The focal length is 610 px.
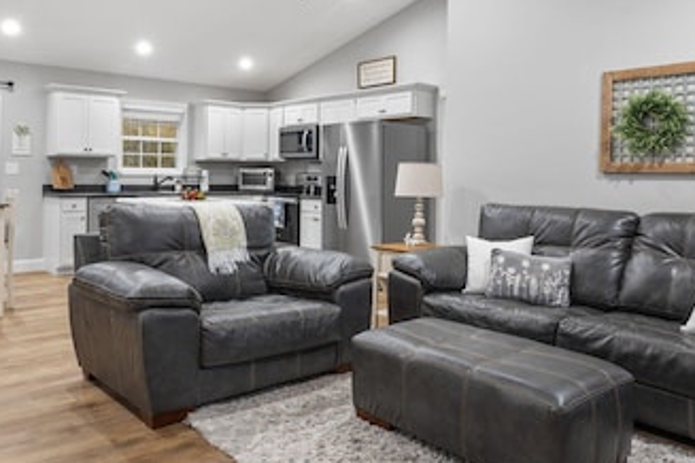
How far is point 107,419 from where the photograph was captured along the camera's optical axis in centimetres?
277

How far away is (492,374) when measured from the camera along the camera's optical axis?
2248mm

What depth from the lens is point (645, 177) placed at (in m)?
3.86

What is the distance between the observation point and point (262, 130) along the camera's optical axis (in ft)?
25.4

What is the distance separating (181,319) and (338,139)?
394 centimetres

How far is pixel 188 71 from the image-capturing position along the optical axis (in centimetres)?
719

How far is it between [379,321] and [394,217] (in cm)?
162

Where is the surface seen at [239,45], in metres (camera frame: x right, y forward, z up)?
(-1.26, 6.72, 2.15)

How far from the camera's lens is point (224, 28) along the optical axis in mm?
6249

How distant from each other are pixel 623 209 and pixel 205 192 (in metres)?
4.98

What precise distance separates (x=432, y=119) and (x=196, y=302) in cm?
405

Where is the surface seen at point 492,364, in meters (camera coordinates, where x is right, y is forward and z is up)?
(0.53, 2.33, -0.48)

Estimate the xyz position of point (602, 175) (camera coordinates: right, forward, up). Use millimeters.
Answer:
(1641, 4012, 382)

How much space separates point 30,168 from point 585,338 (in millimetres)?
5840

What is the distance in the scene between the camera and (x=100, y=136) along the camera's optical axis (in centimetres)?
668

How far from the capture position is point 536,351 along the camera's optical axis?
2.49m

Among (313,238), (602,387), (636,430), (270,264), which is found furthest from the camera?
(313,238)

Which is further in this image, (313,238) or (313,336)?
(313,238)

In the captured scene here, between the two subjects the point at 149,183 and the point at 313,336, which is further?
the point at 149,183

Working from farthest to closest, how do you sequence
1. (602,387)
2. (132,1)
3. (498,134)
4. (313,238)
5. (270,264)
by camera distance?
(313,238) → (132,1) → (498,134) → (270,264) → (602,387)

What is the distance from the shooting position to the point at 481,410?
225 cm

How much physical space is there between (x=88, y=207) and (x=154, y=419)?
4488mm

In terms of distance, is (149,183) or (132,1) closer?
(132,1)
